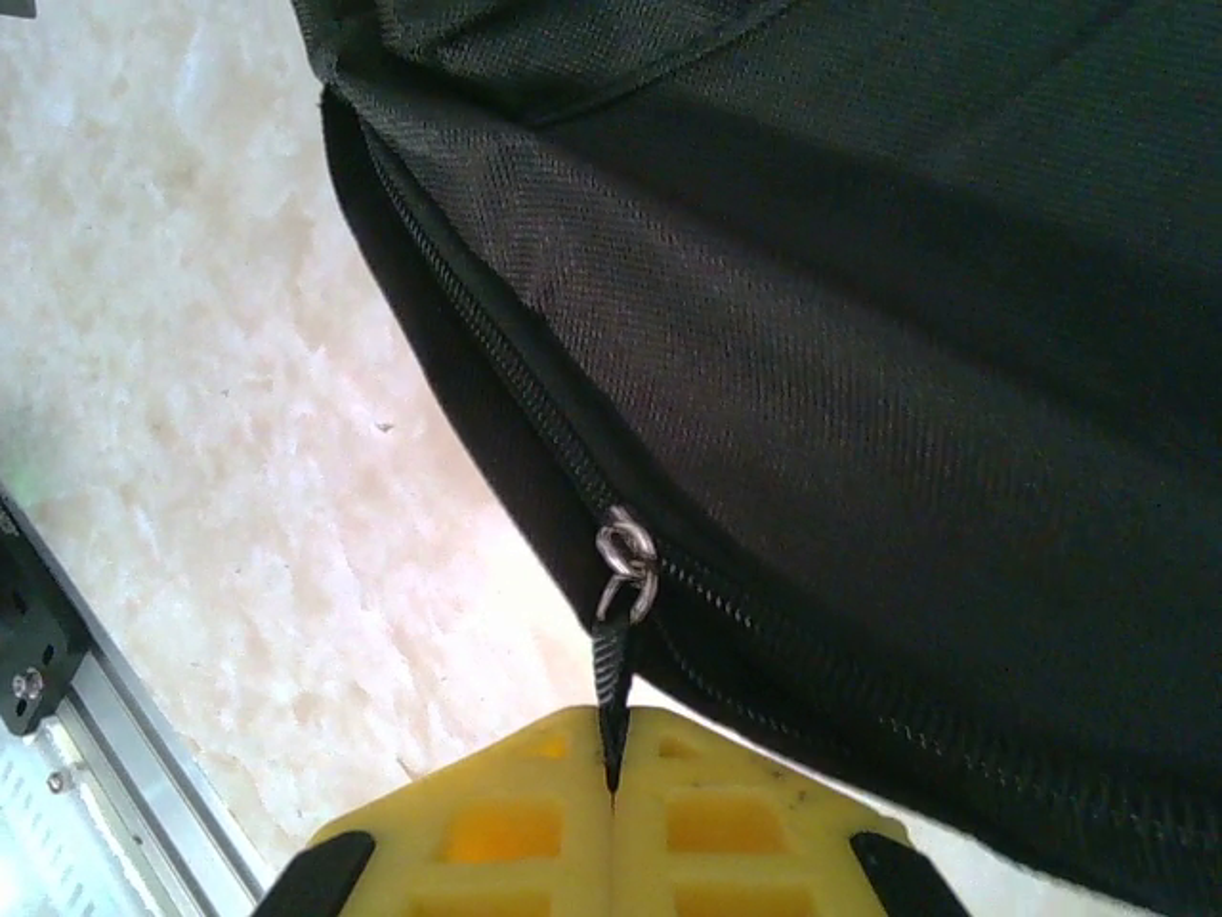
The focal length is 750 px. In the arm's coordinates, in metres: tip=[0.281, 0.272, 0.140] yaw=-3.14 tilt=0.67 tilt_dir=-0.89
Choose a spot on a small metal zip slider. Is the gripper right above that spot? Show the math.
Small metal zip slider: at (625, 543)
Spot straight below the gripper: (819, 618)
Error right in the image ≈ 0.003 m
Error up in the image ≈ 0.026 m
Image right, in the arm's axes = (cos(yaw), sin(yaw)) = (cos(-3.14), sin(-3.14)) = (-1.000, -0.002)
Image up, in the arm's axes = (-sin(yaw), cos(yaw)) = (0.002, -1.000)
Move = error right × image right + error up × image up = 0.003 × (-1.000, -0.002) + 0.026 × (0.002, -1.000) = (-0.003, -0.026) m
Target = tip + move = (0.281, 0.272) + (-0.003, -0.026) = (0.278, 0.246) m
Distance to move = √((-0.003)² + (-0.026)²) = 0.026 m
Lined up (within 0.02 m)? 0.026 ≥ 0.02, so no
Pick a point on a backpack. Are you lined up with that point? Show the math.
Backpack: at (986, 333)
Spot straight below the gripper: (819, 618)
Error right in the image ≈ 0.043 m
Error up in the image ≈ 0.055 m
Image right, in the arm's axes = (cos(yaw), sin(yaw)) = (cos(-3.14), sin(-3.14)) = (-1.000, -0.002)
Image up, in the arm's axes = (-sin(yaw), cos(yaw)) = (0.002, -1.000)
Move = error right × image right + error up × image up = 0.043 × (-1.000, -0.002) + 0.055 × (0.002, -1.000) = (-0.043, -0.055) m
Target = tip + move = (0.281, 0.272) + (-0.043, -0.055) = (0.238, 0.217) m
Distance to move = √((-0.043)² + (-0.055)²) = 0.070 m
Lined up (within 0.02 m)? 0.070 ≥ 0.02, so no
